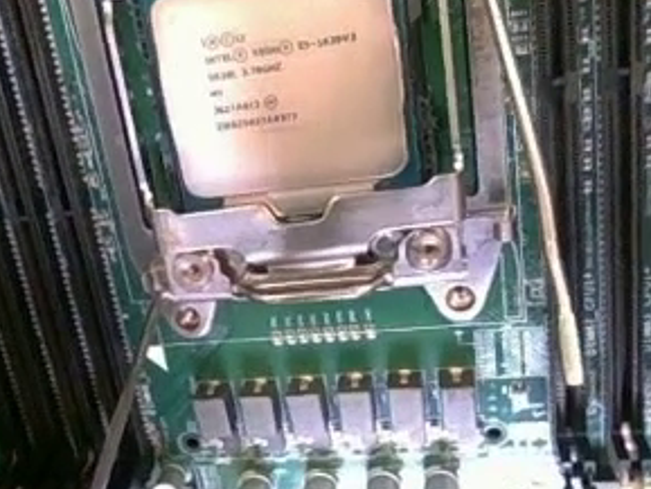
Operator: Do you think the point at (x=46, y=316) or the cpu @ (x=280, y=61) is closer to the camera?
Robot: the cpu @ (x=280, y=61)
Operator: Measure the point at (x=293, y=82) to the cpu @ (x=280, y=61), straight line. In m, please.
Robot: 0.004 m
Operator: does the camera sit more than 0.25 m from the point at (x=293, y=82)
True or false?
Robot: false
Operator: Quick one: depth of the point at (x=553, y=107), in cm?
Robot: 16.4 cm
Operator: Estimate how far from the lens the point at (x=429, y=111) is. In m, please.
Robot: 0.164 m
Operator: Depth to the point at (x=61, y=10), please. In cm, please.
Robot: 16.9 cm
